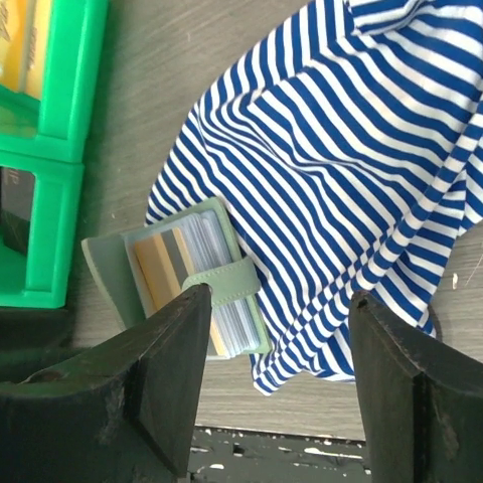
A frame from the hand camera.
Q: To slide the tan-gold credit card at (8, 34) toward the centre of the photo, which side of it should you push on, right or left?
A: Left
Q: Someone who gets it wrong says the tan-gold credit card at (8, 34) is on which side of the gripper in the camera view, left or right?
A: Right
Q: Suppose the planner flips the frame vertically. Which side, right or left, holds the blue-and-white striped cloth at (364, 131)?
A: Right
